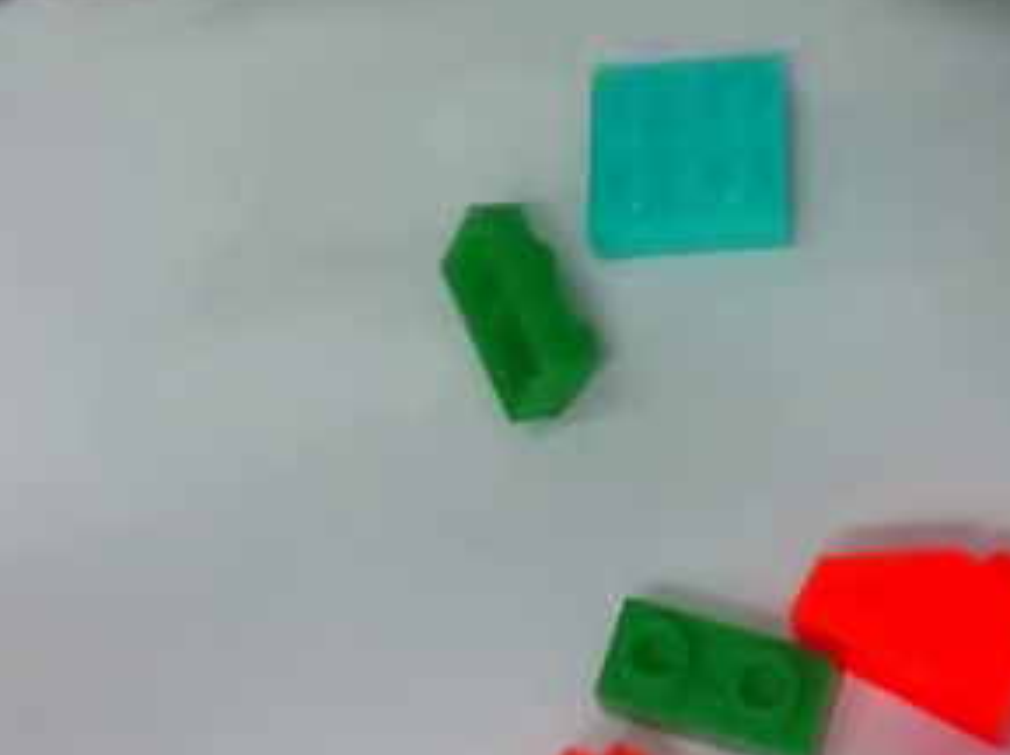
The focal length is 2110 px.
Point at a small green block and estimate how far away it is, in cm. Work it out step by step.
Pixel: (690, 676)
Edge pixels: (610, 652), (829, 715)
Span in the image = √((829 − 610)² + (715 − 652)²) = 228 px
Physical span ≈ 3.1 cm
Depth = focal length × physical span / span in the image = 2110 × 3.1 / 228 = 28.7 cm
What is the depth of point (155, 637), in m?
0.330
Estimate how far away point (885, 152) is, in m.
0.341
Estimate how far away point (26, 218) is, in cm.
37.3
